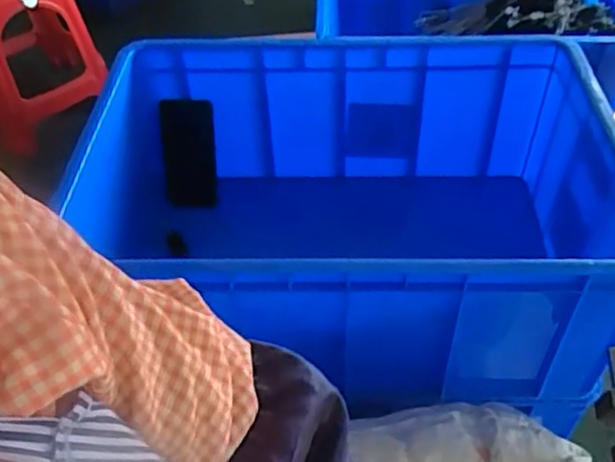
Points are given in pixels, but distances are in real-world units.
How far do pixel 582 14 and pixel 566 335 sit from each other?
2.767 feet

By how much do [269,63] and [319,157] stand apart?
0.184m

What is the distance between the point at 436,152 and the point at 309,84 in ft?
0.763

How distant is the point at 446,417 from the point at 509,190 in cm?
50.6

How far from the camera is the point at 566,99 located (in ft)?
2.593

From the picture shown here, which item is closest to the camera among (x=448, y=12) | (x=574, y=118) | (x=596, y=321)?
(x=596, y=321)

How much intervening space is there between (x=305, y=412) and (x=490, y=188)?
0.785 metres

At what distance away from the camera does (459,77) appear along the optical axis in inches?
35.92

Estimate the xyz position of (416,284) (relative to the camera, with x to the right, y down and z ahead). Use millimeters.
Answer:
(104, 51, 615)

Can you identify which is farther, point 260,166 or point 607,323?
point 260,166

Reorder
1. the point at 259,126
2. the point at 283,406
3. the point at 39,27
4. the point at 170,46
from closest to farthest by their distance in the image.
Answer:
the point at 283,406, the point at 170,46, the point at 259,126, the point at 39,27

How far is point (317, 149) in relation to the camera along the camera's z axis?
101.8cm

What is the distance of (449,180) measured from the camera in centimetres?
103.9

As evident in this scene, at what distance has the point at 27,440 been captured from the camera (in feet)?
0.675

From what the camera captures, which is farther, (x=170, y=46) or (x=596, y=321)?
(x=170, y=46)

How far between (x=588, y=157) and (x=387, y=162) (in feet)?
1.119

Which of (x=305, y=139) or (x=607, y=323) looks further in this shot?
(x=305, y=139)

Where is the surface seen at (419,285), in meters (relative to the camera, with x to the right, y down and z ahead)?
(0.107, 0.052, 0.616)

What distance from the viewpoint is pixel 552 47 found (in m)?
0.859

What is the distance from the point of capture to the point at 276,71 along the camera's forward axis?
0.915 m

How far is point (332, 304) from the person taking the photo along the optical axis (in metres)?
0.649

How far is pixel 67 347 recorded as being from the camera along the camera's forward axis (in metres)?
0.216

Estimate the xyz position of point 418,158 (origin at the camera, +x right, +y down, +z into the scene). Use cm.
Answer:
(17.5, -11.4, 102.0)
